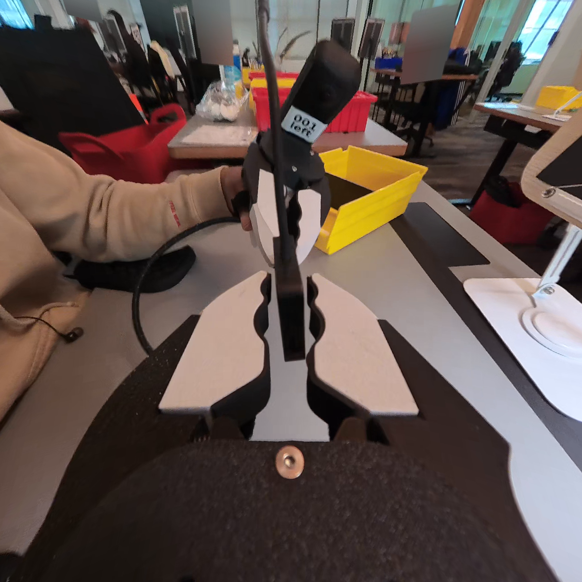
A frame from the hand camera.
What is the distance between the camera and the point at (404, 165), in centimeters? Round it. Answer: The depth is 54 cm.
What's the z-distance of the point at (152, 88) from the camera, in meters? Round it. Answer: I'd say 3.34 m.
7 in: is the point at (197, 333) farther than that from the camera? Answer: No.
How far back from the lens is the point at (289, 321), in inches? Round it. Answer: That's 5 in.
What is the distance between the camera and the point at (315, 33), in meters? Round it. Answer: That's 4.87 m.
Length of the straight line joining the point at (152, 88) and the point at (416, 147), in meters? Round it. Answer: Roughly 3.62 m.
